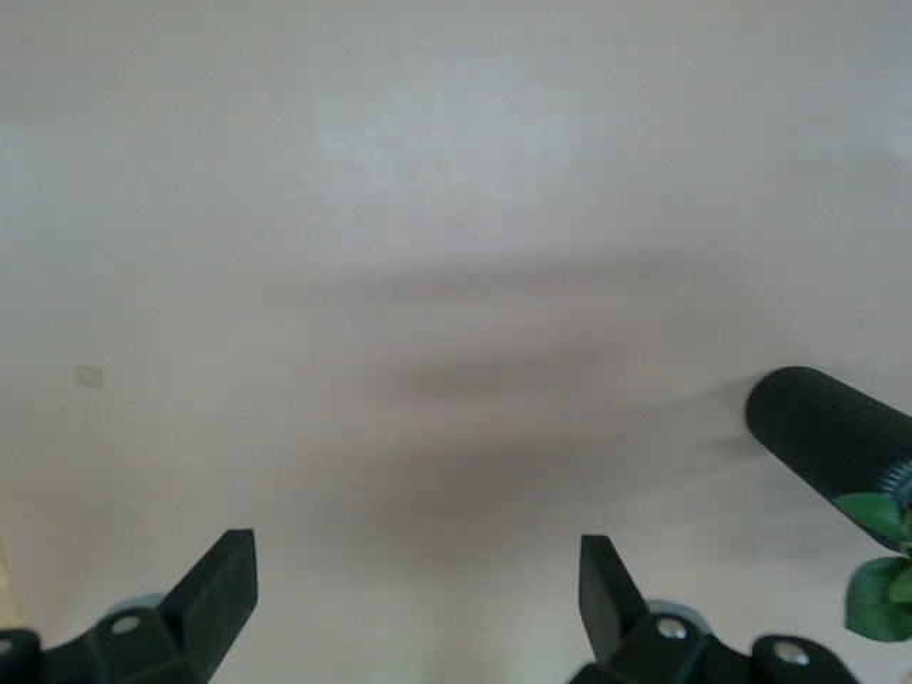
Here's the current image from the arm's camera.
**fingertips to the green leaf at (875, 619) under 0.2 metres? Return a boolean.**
false

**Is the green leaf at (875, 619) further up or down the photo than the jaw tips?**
down

